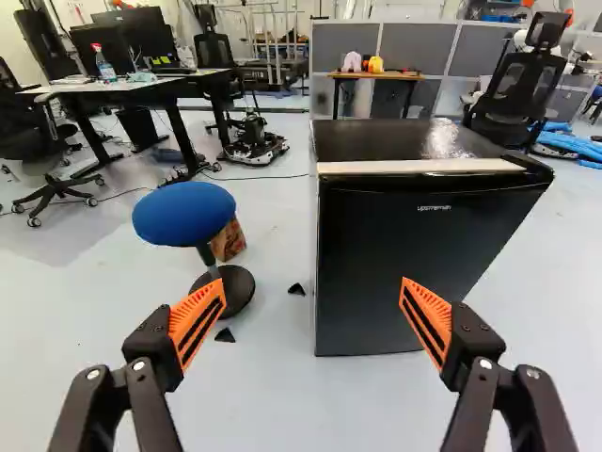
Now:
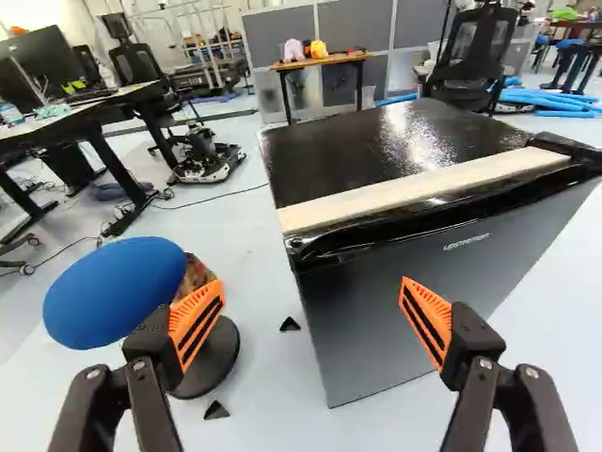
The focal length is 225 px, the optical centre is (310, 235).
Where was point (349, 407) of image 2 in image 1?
[333, 360]
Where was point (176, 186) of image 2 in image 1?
[224, 162]
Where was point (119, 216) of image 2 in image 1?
[175, 175]
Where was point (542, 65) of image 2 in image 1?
[600, 117]
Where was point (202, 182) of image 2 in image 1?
[247, 162]
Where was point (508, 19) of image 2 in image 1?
[556, 66]
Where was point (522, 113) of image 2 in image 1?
[564, 159]
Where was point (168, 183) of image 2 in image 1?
[218, 158]
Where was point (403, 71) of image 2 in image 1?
[452, 97]
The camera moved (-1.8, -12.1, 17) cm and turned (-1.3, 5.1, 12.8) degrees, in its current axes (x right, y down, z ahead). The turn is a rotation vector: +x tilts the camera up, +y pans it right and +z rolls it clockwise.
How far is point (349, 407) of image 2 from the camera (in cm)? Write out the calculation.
Same point in image 1: (333, 360)
Lens distortion: small
Without the rotation = (333, 360) rotated by (1.3, -5.1, -12.8) degrees = (339, 346)
Shift in y = 346 - 407 = -61 px
Pixels from centre = 346 - 235 = 111 px
Depth = (focal length * move down - pixels from centre * move ahead) / shift = (225 * (-12.1) - 111 * 17) / (-61) = (-2722.5 - 1887) / (-61) = -4609.5 / (-61) = 75.6 cm
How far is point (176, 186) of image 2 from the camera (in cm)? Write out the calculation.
Same point in image 1: (224, 162)
Lens distortion: small
Without the rotation = (224, 162) rotated by (1.3, -5.1, -12.8) degrees = (184, 177)
Shift in y = 177 - 186 = -9 px, too small to triangulate
Depth by eye ≈ 207.0 cm
